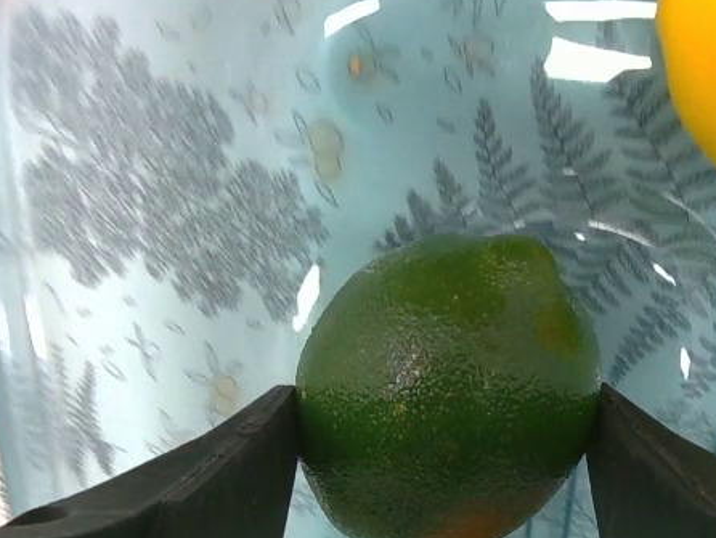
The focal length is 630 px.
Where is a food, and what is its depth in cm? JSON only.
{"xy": [447, 376], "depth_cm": 11.6}
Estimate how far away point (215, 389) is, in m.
0.226
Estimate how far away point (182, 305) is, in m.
0.219
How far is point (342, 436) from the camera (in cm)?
12.3
